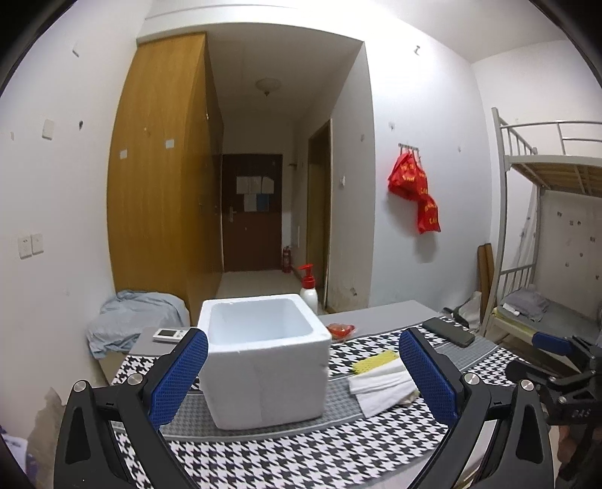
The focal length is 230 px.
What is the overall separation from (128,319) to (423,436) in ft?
4.573

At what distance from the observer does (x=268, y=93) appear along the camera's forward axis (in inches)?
89.23

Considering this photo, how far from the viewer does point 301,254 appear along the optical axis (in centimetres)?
340.6

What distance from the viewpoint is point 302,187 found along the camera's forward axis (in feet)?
10.518

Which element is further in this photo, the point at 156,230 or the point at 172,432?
the point at 156,230

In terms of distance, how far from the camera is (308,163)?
9.349 ft

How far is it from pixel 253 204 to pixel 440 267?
120.47 inches

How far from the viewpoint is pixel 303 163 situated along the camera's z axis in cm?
310.5

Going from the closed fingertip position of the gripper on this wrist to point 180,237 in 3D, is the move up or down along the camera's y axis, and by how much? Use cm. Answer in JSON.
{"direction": "up", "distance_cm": 18.6}

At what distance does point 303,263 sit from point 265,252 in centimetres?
103.7

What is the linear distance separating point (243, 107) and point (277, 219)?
6.529 feet

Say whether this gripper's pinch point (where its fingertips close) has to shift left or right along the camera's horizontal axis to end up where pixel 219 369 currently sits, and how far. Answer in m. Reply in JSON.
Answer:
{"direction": "left", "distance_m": 0.101}

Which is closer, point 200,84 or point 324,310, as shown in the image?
point 200,84

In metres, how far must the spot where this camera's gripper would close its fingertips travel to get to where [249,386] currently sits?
0.196

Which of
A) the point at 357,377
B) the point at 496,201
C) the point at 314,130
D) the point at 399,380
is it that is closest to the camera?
the point at 399,380

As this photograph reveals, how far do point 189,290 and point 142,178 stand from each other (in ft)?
2.743

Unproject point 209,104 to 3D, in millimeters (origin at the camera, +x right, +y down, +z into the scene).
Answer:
(-942, -1597, 1811)

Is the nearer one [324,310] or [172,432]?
[172,432]

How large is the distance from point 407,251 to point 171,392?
1774mm

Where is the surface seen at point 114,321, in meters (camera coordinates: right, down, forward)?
(-1.066, 0.335, 0.960)

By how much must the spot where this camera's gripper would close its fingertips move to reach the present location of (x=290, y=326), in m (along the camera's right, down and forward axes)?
(-0.021, 0.080, 0.273)

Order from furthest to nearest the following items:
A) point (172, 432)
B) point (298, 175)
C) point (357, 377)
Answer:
point (298, 175) > point (357, 377) > point (172, 432)

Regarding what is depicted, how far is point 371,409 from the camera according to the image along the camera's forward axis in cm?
31.6

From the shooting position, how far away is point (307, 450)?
0.249 m

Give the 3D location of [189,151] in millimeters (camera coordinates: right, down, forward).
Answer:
(-795, -771, 1349)

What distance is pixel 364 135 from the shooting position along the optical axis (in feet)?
4.958

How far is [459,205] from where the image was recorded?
5.569 feet
